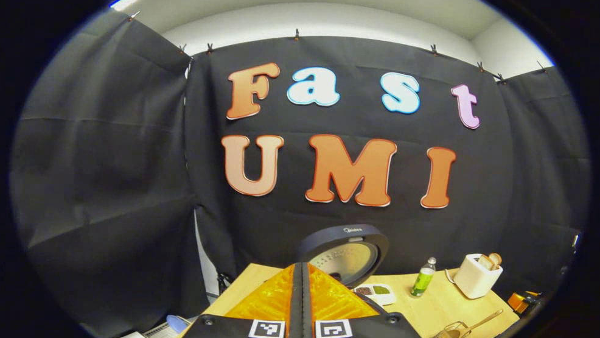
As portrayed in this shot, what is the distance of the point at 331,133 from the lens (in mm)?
822

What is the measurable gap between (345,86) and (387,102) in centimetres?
20.5

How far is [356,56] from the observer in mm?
792

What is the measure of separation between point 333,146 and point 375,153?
187mm

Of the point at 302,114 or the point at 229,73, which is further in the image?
the point at 229,73

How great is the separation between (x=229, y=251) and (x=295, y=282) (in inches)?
44.70

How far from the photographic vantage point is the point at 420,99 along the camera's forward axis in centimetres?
74.1

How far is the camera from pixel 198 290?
2.950 ft

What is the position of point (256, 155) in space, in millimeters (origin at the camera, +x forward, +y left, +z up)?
(900, 205, 74)

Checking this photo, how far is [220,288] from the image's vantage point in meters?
1.016

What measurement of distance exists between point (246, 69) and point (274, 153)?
1.839ft

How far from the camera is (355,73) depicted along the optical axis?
796 millimetres

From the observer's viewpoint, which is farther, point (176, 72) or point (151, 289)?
point (176, 72)

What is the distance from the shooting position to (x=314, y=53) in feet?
2.722

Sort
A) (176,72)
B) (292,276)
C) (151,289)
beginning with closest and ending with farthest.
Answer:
(292,276), (151,289), (176,72)

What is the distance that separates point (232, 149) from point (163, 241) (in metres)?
0.635

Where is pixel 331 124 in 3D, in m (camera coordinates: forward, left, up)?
(0.823, -0.136, 0.222)

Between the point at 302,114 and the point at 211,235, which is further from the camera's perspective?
the point at 211,235

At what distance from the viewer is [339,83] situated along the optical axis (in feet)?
2.663

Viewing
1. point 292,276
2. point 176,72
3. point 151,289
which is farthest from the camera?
point 176,72

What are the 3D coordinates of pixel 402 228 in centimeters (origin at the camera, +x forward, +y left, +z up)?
(76.7, -47.4, -29.8)

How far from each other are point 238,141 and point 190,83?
1.877ft

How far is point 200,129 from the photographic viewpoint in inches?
38.09
